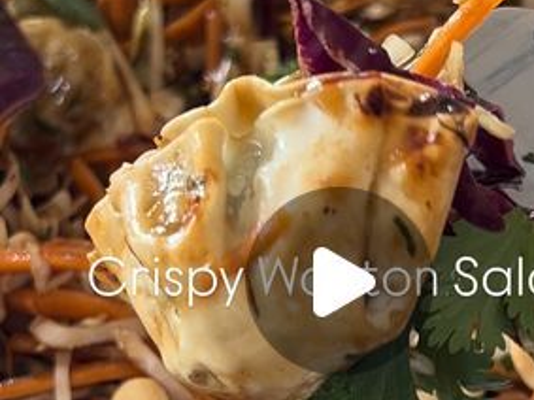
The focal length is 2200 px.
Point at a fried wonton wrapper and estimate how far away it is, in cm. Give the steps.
Location: (242, 199)
Endpoints: (140, 316), (434, 100)
Apparent size = √((434 - 140)² + (316 - 100)²) = 365 px
Actual size ≈ 4.8 cm
Depth = focal length · actual size / apparent size = 2200 · 4.8 / 365 = 28.9 cm
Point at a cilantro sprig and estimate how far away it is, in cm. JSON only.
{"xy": [446, 342], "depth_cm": 30.8}
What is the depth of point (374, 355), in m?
0.305
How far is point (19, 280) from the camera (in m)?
0.378
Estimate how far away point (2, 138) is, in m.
0.388
